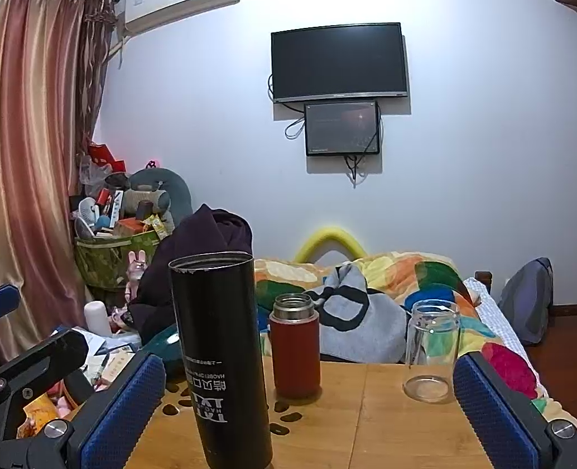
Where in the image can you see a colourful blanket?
(403,280)

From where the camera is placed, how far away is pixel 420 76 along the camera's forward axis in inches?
64.95

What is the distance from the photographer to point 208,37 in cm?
190.2

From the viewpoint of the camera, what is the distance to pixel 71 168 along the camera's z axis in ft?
6.280

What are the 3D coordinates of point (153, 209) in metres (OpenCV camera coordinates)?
(-0.810, -0.157, 1.955)

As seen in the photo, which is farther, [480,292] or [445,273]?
[480,292]

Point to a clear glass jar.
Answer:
(431, 350)

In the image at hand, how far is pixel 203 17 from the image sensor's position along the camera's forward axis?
1882 mm

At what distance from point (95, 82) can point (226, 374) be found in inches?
99.43

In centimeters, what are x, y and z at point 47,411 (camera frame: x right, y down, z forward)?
(-54.3, 37.5, 54.8)

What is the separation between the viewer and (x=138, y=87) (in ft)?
6.846

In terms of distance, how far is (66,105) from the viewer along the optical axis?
1.823 metres

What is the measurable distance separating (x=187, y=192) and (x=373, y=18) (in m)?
1.509

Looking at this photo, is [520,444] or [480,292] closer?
[520,444]

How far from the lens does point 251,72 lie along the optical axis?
6.171ft

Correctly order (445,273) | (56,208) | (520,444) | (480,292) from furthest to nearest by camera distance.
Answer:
(56,208) → (480,292) → (445,273) → (520,444)

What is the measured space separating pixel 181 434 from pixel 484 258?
188.0 cm

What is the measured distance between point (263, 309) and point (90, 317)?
62.0cm

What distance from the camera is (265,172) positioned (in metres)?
1.983

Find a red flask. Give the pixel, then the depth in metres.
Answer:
(294, 347), 0.390 metres
